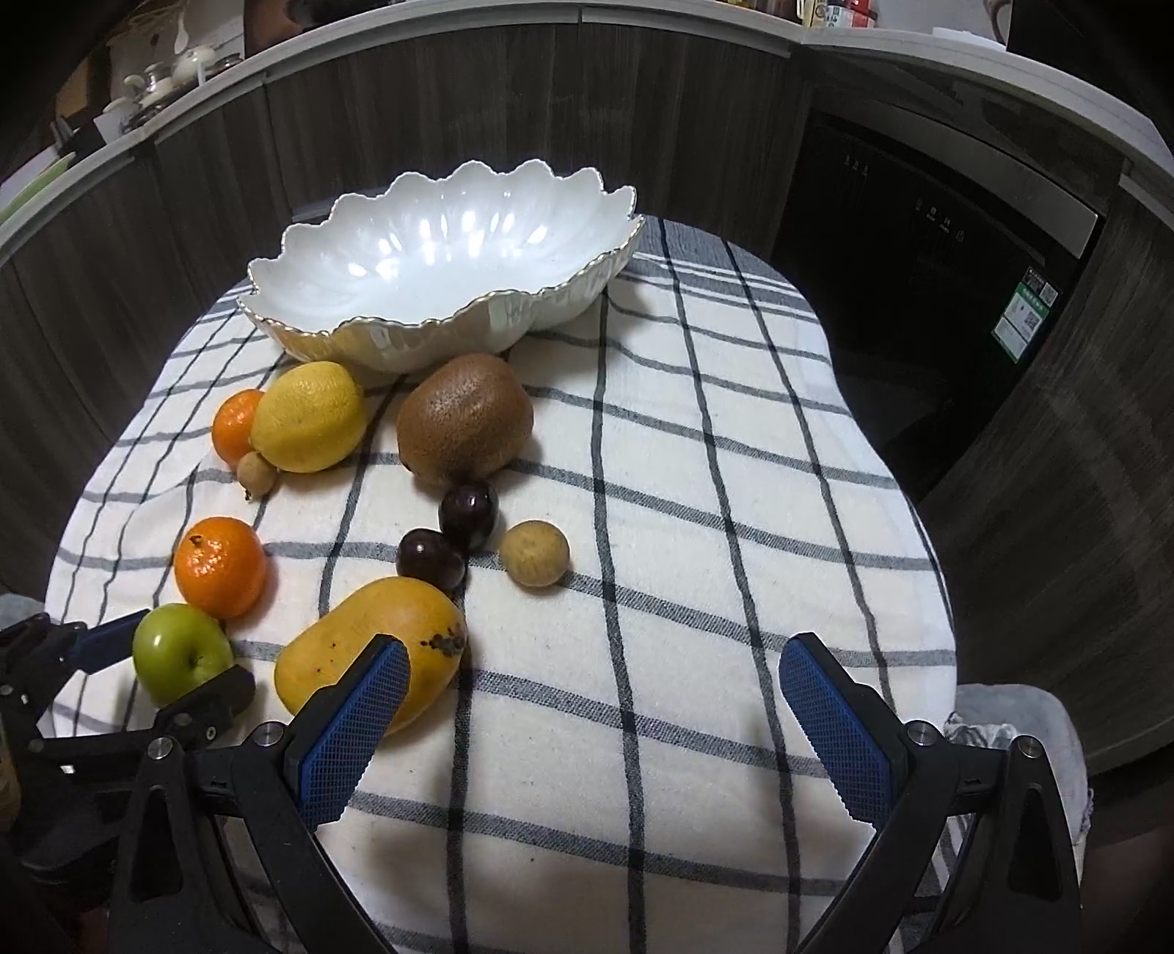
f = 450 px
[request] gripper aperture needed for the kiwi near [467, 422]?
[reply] 6.1cm
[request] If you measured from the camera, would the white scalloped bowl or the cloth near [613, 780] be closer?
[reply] the cloth
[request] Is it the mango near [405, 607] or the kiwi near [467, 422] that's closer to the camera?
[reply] the mango
